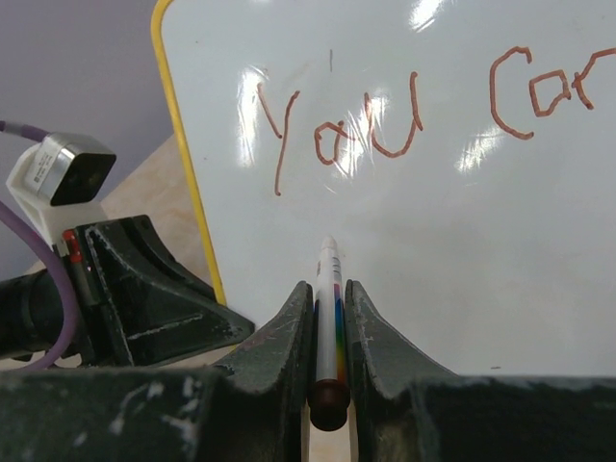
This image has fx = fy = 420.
Euclidean distance the surface at <340, 131> to the surface at <7, 31>:
485 mm
the surface at <244, 291> depth (from camera):
281 mm
lens-to-surface at <31, 260> distance:
590 mm
estimated depth of the surface at <190, 32>:
245 mm
sensor-to-surface at <272, 255> distance:
269 mm
